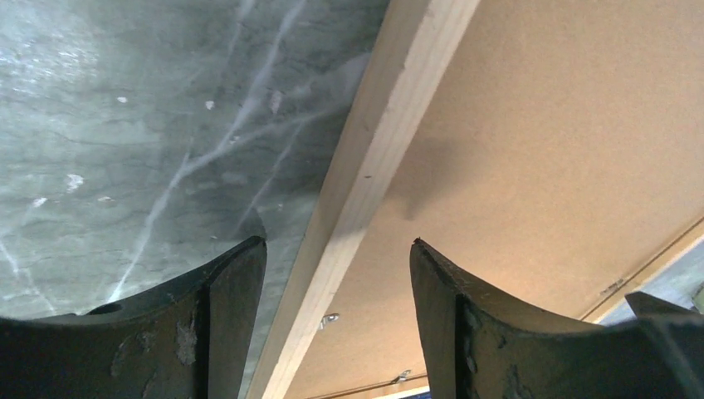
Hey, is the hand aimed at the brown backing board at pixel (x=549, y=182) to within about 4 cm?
no

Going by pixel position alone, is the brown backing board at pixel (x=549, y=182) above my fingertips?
yes

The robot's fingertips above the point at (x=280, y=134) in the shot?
no

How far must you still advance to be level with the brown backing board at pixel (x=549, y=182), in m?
around 0.043 m

